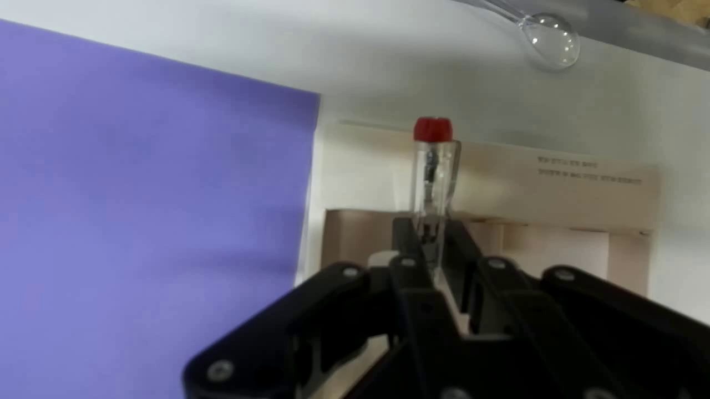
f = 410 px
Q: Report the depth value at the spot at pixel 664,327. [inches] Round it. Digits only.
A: 4
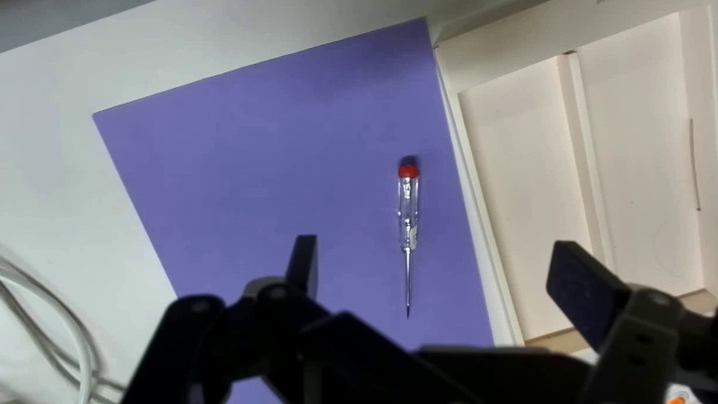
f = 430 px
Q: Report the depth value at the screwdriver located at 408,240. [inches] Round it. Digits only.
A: 14
